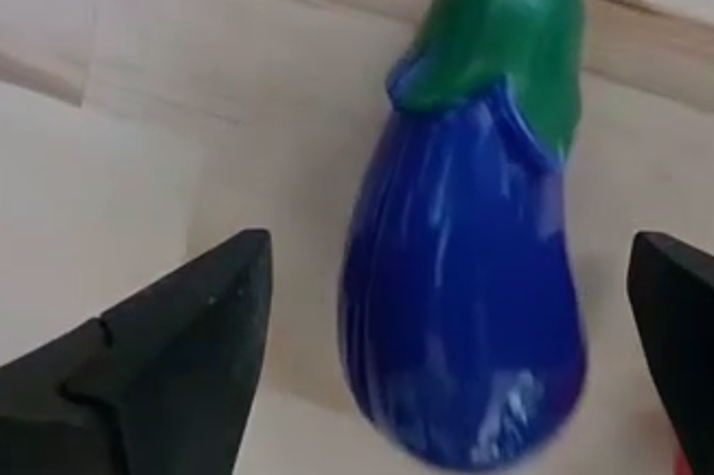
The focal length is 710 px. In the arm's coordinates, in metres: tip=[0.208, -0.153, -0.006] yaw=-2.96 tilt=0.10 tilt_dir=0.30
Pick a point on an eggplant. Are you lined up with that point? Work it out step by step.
Eggplant: pixel (463, 338)
Where the gripper would land: (467, 268)
Gap right in the picture ≈ -0.001 m
Gap up in the picture ≈ 0.002 m
Picture right, in the arm's axes = (cos(yaw), sin(yaw)) = (cos(-2.96), sin(-2.96)) = (-0.984, -0.181)
Picture up, in the arm's axes = (-sin(yaw), cos(yaw)) = (0.181, -0.984)
Move = gap right × picture right + gap up × picture up = -0.001 × (-0.984, -0.181) + 0.002 × (0.181, -0.984) = (0.001, -0.002) m
New position = tip + move = (0.208, -0.153) + (0.001, -0.002) = (0.209, -0.155) m
Length of the move = √(0.001² + (-0.002)²) = 0.002 m
Lined up (within 0.02 m)? 0.002 < 0.02, so yes
